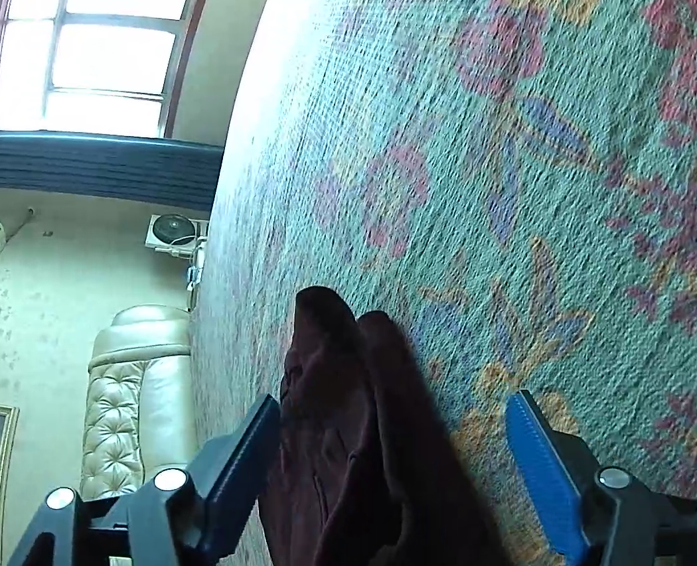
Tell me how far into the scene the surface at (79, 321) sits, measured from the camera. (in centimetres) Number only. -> 225.1
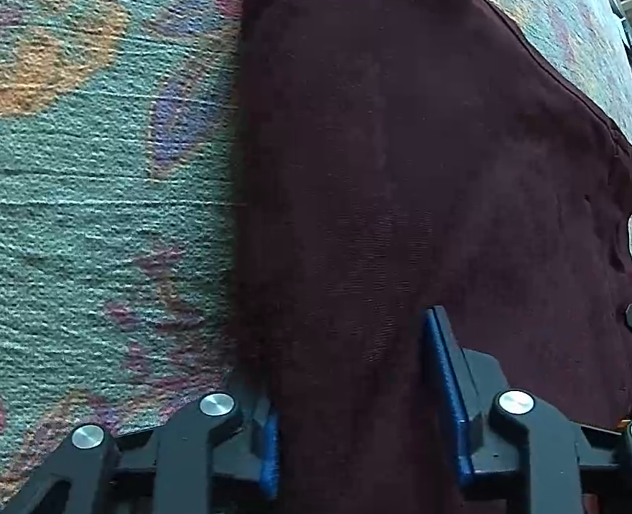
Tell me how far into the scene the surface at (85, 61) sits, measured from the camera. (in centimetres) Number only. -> 8.3
